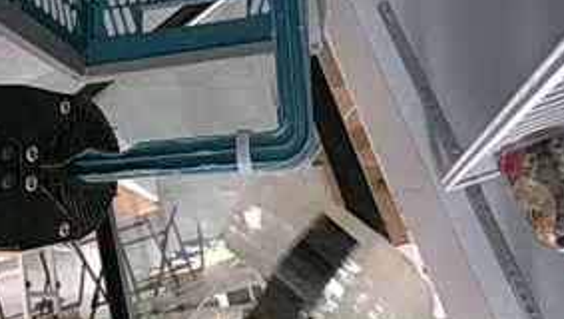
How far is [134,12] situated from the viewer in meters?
0.39

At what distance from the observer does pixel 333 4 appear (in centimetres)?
75.2

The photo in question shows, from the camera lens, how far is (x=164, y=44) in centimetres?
36.8

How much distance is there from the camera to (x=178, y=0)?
399 mm

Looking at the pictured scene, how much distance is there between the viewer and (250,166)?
0.18 metres
